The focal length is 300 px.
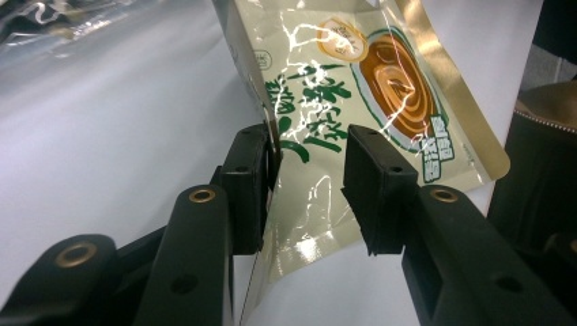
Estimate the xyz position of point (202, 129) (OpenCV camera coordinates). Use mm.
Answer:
(-40, -16, 139)

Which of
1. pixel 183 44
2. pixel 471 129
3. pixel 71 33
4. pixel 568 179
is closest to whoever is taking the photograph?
pixel 71 33

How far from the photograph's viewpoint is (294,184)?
0.140 meters

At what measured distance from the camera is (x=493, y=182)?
17.3 centimetres

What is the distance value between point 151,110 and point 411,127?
0.424 feet

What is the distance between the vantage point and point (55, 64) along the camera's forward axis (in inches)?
4.86

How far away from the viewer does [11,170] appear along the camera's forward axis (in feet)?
0.373

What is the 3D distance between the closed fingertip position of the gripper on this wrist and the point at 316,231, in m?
0.047

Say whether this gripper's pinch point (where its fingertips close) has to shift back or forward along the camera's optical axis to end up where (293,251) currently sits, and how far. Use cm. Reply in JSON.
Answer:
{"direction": "forward", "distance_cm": 2.3}

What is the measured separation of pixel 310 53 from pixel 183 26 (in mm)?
67

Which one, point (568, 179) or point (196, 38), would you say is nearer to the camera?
point (196, 38)

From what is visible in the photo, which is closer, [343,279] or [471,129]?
[343,279]

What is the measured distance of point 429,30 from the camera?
0.192 m

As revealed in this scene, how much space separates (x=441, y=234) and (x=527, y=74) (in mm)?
258

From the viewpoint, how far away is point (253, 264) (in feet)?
0.392

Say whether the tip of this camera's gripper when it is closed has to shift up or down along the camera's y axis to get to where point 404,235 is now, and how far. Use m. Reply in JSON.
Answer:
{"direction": "down", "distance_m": 0.025}

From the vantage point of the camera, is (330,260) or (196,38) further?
(196,38)

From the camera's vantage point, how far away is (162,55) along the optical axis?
147 millimetres

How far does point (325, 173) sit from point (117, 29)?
117mm

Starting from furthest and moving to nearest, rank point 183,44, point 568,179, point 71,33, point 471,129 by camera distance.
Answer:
point 568,179
point 471,129
point 183,44
point 71,33

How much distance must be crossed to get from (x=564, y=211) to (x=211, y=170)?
231 millimetres

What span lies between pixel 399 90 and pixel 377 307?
4.28 inches

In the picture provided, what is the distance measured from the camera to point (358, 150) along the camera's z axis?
98 mm

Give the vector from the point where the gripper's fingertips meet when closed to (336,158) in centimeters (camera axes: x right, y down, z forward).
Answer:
(1.9, 0.2, 3.8)

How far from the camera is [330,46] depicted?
6.23 inches

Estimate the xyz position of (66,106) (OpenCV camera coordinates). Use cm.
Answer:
(-9.6, -2.5, 12.7)

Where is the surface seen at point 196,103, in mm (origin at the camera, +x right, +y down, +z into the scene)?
(-44, -29, 142)
